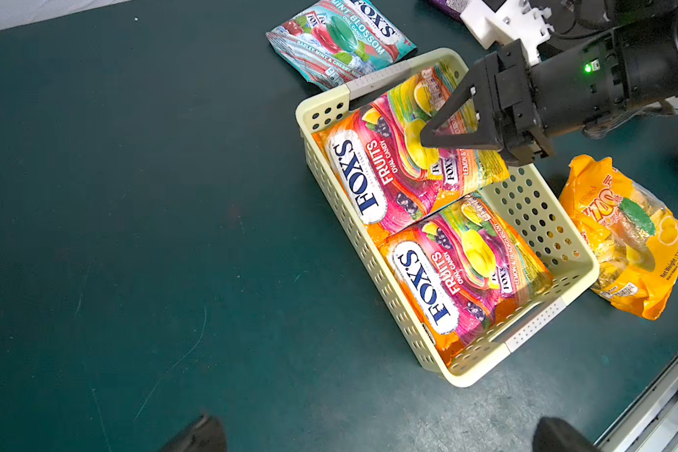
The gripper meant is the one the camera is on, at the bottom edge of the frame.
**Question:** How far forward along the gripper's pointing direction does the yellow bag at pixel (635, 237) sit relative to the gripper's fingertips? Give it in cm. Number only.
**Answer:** 30.2

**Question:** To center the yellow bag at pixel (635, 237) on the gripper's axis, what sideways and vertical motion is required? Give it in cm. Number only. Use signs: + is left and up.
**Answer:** [-31.2, -8.1]

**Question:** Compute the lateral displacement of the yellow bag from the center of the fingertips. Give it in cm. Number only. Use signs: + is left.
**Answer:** -31.2

